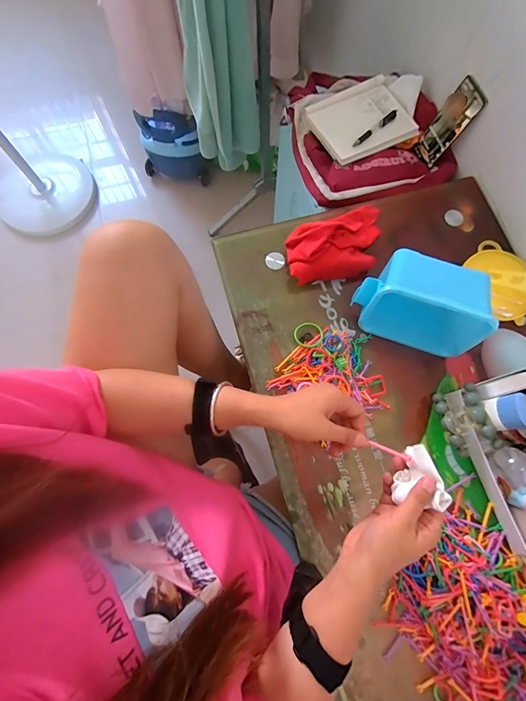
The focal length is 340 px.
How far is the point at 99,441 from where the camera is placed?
346 mm

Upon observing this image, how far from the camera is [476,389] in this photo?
1.651 feet

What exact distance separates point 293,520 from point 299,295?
36.6cm

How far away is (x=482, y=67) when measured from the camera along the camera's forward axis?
60.2 centimetres

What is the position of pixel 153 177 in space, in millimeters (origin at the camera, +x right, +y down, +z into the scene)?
(-473, -749, 1474)

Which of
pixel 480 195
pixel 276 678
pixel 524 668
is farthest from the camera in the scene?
pixel 480 195

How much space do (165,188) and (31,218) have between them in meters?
0.570

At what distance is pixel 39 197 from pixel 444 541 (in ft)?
5.610

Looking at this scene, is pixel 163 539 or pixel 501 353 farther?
pixel 501 353

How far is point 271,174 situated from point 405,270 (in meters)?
0.904

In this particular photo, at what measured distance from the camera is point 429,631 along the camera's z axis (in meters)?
0.452

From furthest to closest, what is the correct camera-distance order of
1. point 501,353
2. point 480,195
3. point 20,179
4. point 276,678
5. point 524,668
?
1. point 20,179
2. point 480,195
3. point 501,353
4. point 524,668
5. point 276,678

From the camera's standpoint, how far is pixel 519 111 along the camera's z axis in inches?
22.61

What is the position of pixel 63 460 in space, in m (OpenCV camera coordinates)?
(-0.165, 0.092, 0.283)

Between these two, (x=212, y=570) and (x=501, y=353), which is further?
(x=501, y=353)

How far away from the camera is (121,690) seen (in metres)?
0.201

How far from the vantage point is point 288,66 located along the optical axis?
1.007 m

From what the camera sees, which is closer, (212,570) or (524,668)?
(212,570)

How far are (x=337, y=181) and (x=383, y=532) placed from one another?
2.033 ft

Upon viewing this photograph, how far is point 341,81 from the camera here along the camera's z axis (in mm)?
767

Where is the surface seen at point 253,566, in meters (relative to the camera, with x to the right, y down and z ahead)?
(-0.011, 0.251, 0.395)

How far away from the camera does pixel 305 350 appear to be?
1.846 feet

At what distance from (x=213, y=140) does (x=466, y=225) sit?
0.719 metres
